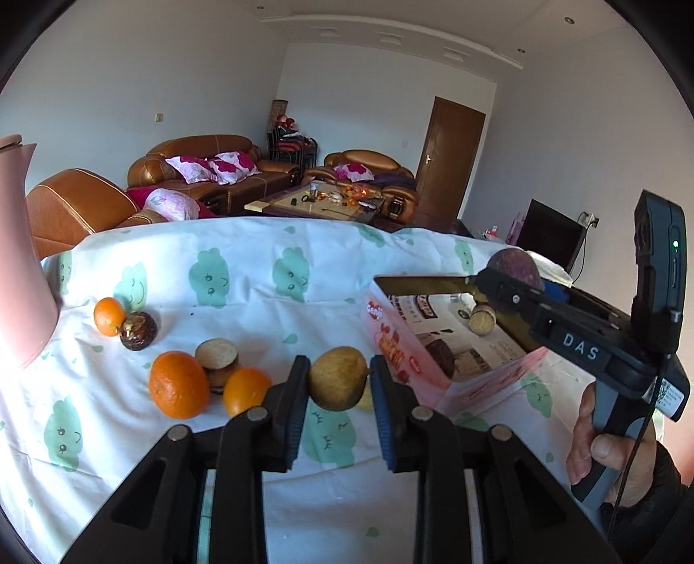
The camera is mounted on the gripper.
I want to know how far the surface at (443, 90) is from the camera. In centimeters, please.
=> 308.1cm
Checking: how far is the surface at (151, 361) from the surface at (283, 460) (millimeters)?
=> 185mm
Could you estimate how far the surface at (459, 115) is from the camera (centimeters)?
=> 325.3cm
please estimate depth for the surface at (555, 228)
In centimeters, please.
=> 144.9cm
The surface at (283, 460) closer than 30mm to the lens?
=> No
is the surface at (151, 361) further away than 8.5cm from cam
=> Yes
